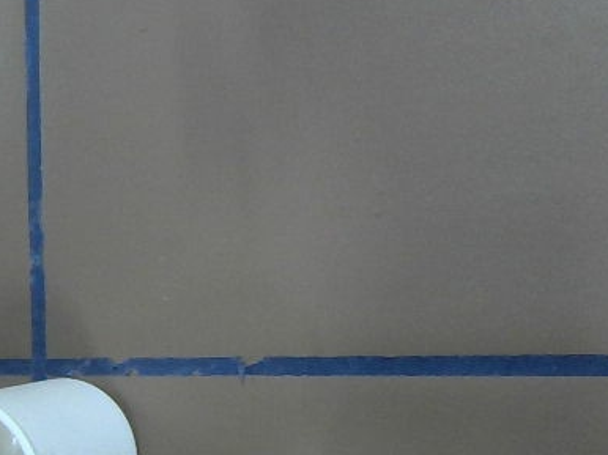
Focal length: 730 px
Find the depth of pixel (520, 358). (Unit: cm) It's roughly 32.8 cm from the lens.
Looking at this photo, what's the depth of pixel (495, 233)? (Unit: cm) Close to 33.6 cm.
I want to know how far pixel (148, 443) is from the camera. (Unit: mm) Pixel (148, 443) sits about 387 mm away.
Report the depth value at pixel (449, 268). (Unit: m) I'd say 0.342 m.
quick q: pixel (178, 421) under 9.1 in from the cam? No
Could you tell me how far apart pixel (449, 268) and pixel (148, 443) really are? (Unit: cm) Somewhere around 18.5 cm.
